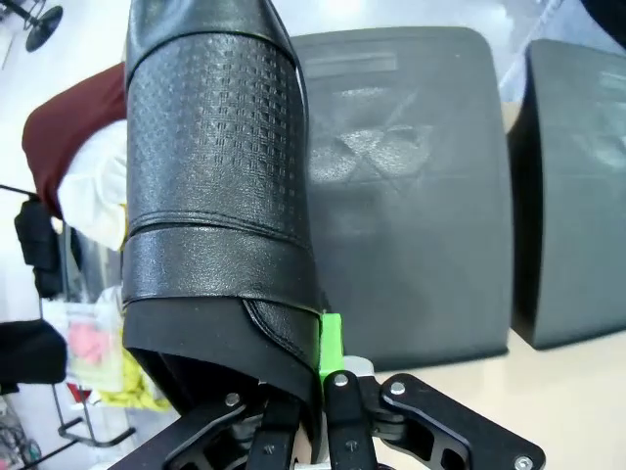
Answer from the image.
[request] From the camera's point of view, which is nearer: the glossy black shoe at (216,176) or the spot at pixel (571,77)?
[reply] The glossy black shoe at (216,176).
